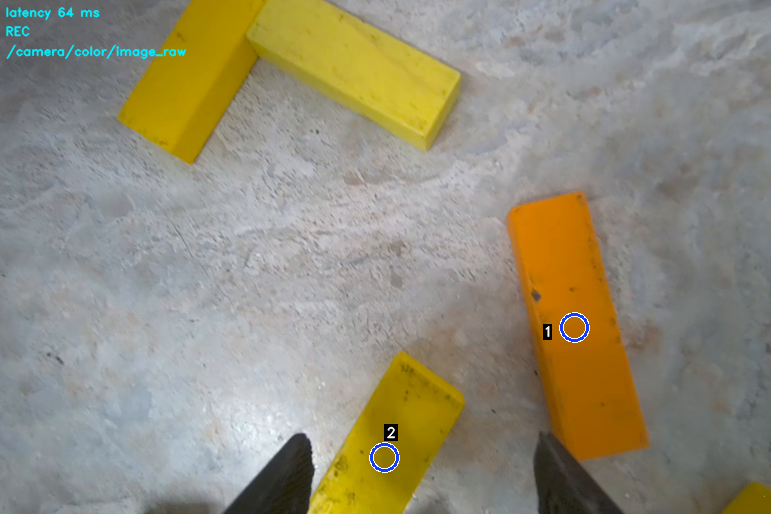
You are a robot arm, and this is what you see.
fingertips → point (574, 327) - 7 centimeters
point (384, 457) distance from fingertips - 3 centimeters
